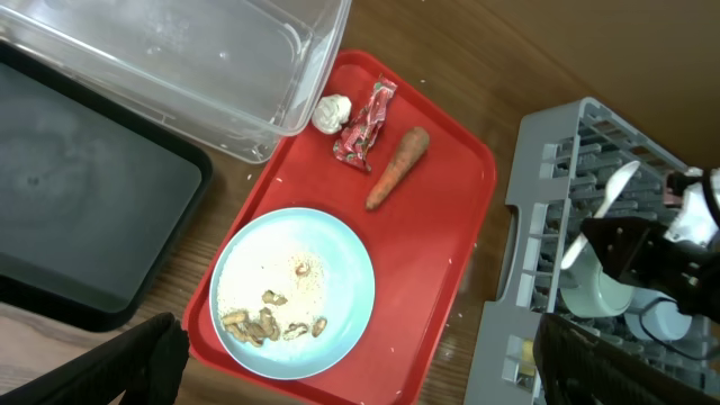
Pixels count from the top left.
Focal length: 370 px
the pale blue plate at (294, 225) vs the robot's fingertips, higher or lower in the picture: higher
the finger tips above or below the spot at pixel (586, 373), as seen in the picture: above
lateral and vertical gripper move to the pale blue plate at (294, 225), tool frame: left: 7.6 centimeters, down: 13.2 centimeters
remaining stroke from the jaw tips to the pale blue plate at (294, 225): 28.9 centimeters
